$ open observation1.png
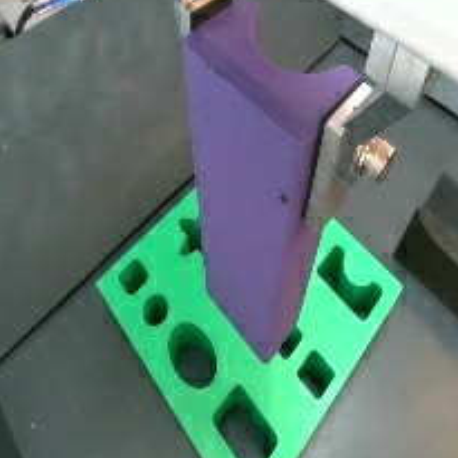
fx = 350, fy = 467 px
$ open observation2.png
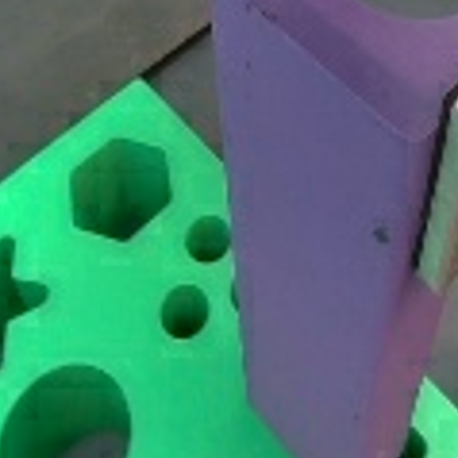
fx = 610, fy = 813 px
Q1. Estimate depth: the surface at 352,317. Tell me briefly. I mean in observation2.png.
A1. 14.8 cm.

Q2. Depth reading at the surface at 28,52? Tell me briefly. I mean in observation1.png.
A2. Roughly 34.4 cm from the viewpoint.

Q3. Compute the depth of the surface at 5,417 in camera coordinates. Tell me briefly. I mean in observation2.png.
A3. Estimated at 25.5 cm.

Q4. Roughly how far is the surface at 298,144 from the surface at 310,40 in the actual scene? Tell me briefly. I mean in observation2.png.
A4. The distance is about 2.0 cm.

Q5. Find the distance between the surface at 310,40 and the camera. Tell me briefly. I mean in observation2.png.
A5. Looks like 12.1 cm.

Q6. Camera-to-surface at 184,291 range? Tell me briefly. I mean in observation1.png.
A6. Close to 36.8 cm.

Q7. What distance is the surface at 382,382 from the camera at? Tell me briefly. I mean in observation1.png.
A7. 37.0 cm or so.

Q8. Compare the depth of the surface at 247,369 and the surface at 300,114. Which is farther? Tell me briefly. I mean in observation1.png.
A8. That would be the surface at 247,369.

